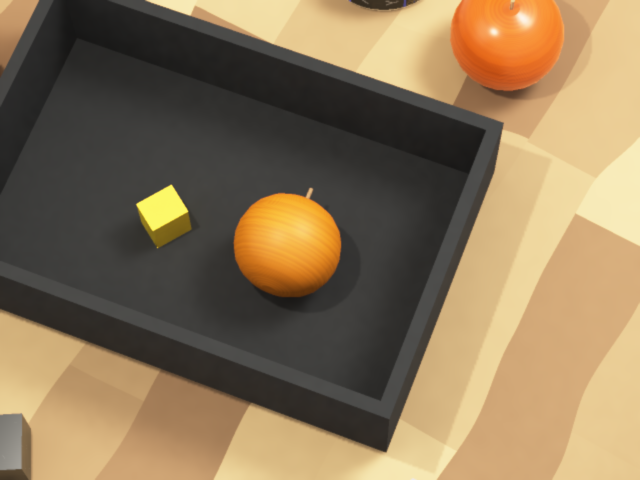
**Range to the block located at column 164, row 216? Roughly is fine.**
44 inches.

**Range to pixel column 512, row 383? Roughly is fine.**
44 inches.

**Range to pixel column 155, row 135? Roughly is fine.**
47 inches.

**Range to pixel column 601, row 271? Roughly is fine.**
45 inches.

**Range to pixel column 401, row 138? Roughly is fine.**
46 inches.

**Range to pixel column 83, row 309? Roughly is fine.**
42 inches.

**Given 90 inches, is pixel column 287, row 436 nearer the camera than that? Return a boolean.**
True

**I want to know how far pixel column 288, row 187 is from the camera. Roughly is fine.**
46 inches.

